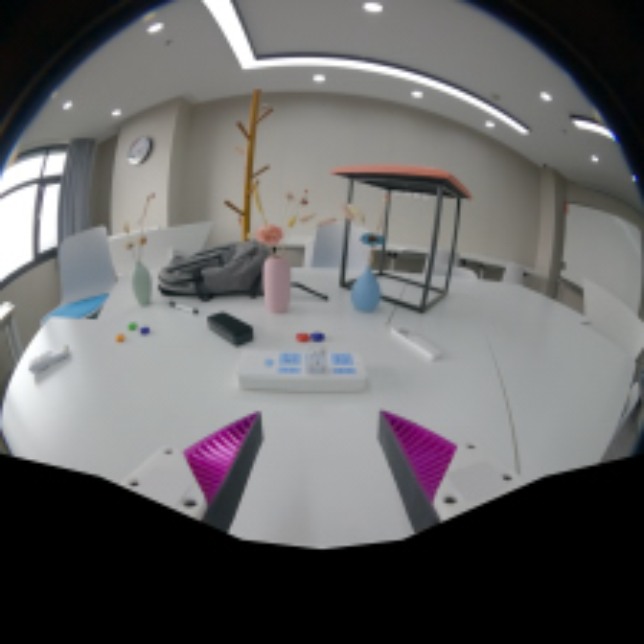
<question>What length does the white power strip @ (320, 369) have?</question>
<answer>I make the white power strip @ (320, 369) about 8.0 inches.</answer>
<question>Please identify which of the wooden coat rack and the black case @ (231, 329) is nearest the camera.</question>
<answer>The black case is closer to the camera.</answer>
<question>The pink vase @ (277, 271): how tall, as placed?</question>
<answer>It stands 5.8 inches high.</answer>
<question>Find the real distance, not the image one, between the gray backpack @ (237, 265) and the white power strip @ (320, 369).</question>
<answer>roughly 21.3 inches</answer>
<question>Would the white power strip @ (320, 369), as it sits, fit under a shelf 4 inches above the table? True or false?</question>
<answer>true</answer>
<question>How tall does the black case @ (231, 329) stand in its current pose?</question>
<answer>I'd say 1.2 inches.</answer>
